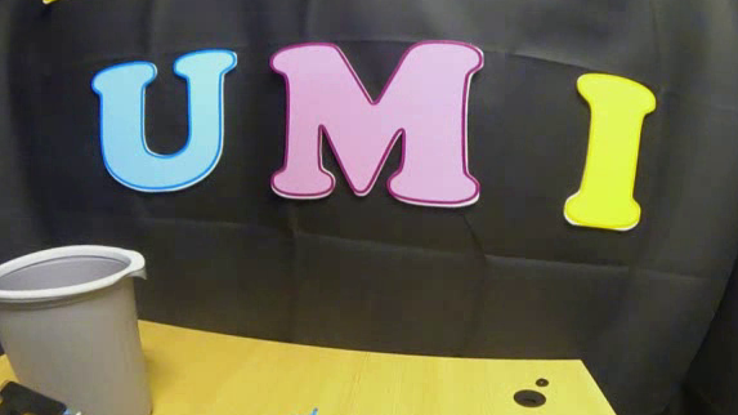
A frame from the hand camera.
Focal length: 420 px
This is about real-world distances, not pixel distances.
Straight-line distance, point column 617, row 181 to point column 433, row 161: 12 inches.
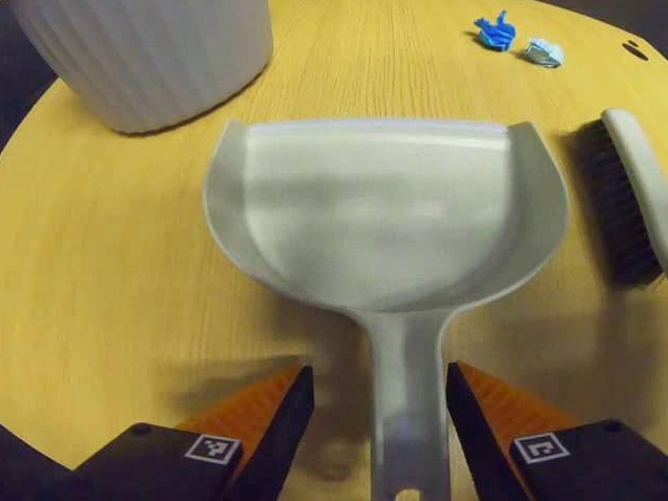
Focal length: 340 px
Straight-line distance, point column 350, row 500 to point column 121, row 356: 7 inches.
